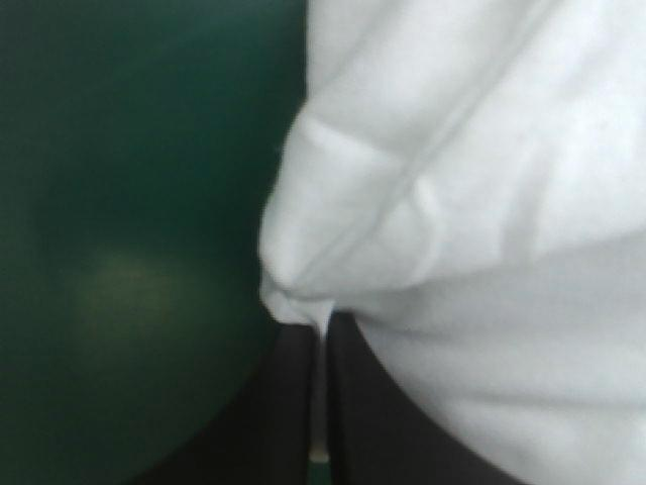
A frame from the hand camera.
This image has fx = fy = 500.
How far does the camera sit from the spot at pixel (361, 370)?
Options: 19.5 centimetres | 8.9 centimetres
8.9 centimetres
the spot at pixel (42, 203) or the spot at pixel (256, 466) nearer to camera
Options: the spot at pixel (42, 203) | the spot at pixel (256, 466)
the spot at pixel (256, 466)
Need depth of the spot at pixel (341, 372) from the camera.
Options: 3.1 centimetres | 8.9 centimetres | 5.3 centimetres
8.9 centimetres
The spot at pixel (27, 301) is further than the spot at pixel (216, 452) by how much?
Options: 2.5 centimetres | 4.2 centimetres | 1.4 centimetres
4.2 centimetres
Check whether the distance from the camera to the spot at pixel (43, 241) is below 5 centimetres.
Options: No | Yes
No
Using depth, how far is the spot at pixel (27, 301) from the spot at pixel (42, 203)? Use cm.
2.3 centimetres.
